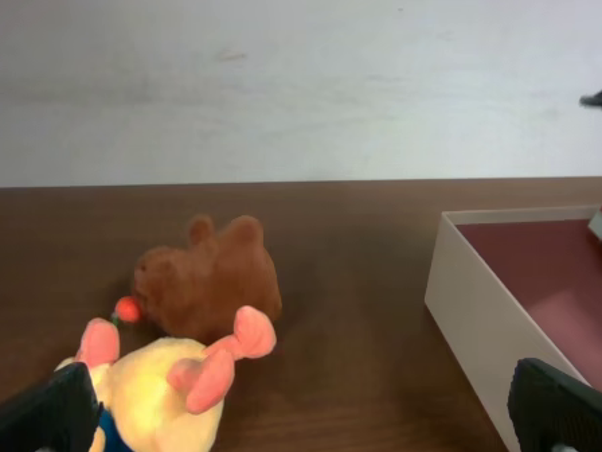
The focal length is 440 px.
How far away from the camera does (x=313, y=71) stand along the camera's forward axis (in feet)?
1.84

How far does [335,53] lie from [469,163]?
0.844ft

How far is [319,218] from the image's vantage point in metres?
0.54

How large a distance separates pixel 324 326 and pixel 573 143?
516mm

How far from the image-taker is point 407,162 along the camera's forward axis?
631 millimetres

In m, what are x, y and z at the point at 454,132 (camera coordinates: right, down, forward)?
(0.219, -0.132, 0.616)

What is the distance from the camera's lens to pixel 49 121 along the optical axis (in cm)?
56.2

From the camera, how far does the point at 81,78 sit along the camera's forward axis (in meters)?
0.54

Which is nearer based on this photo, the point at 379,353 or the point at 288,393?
the point at 288,393

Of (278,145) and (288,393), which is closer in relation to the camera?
(288,393)

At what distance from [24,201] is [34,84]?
0.15 m

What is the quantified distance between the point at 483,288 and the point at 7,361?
1.152 feet

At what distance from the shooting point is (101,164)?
0.59 m

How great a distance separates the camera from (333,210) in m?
0.55

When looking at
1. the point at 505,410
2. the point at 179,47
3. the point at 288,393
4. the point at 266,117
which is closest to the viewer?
the point at 505,410

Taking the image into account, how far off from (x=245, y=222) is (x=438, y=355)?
0.603 feet

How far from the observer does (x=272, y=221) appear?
0.53m

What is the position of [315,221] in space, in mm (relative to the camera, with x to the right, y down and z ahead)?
(17, -6, 528)

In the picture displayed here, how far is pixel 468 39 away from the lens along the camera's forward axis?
1.830 feet

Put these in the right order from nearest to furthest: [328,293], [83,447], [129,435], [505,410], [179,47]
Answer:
[83,447], [129,435], [505,410], [328,293], [179,47]

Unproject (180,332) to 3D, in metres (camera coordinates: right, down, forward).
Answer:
(-0.090, 0.080, 0.327)

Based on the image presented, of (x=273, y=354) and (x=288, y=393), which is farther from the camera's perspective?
(x=273, y=354)

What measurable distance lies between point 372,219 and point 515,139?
271mm
